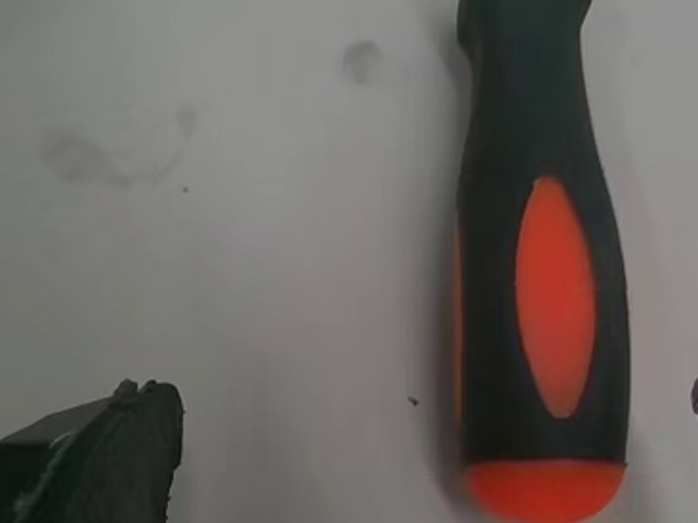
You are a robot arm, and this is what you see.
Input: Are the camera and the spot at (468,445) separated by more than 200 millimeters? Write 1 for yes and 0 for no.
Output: 0
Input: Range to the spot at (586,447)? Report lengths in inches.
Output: 4.0
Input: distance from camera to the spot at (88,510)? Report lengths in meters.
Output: 0.069
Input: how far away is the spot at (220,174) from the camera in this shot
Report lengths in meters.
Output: 0.137
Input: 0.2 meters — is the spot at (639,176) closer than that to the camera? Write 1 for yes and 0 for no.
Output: 1
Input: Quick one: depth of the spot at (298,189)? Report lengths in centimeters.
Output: 13.6
